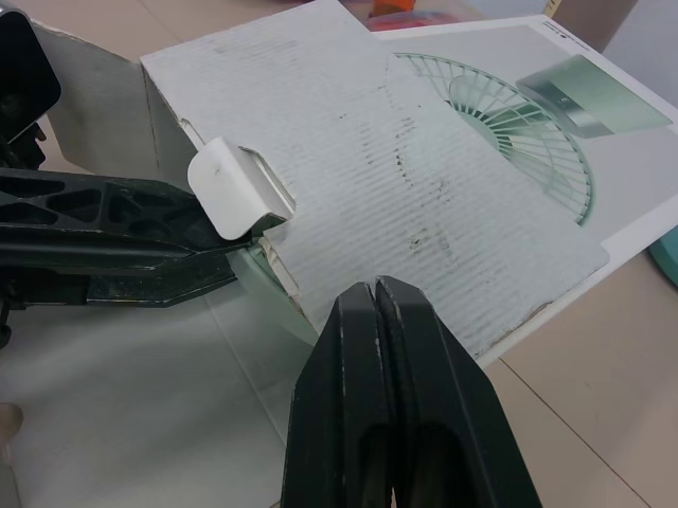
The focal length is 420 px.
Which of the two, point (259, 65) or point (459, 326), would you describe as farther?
point (259, 65)

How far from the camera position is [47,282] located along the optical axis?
0.12 metres

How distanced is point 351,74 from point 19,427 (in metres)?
0.17

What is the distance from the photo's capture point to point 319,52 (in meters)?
0.15

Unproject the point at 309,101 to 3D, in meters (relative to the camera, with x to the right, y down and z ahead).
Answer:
(-0.010, -0.052, 0.138)

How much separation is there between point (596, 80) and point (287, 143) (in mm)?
183

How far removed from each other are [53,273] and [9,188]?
37mm

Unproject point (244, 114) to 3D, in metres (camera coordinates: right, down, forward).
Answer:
(-0.031, -0.045, 0.130)

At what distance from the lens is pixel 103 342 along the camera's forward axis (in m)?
0.17

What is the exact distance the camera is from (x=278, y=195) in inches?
4.49

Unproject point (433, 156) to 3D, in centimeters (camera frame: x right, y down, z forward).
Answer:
(3.0, -3.3, 13.5)

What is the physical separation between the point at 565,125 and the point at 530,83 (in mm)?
33

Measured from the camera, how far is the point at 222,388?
0.17m

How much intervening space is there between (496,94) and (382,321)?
0.14m

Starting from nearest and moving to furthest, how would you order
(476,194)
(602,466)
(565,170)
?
1. (476,194)
2. (565,170)
3. (602,466)

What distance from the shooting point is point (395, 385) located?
0.218 ft

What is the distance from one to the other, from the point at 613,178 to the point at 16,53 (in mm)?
213

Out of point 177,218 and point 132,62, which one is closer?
point 177,218

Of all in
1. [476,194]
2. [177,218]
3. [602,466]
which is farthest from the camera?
[602,466]

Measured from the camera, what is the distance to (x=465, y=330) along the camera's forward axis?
10.5 centimetres

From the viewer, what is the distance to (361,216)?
11.7cm

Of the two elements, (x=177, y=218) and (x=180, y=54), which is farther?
(x=180, y=54)

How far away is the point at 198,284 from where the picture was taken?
139mm
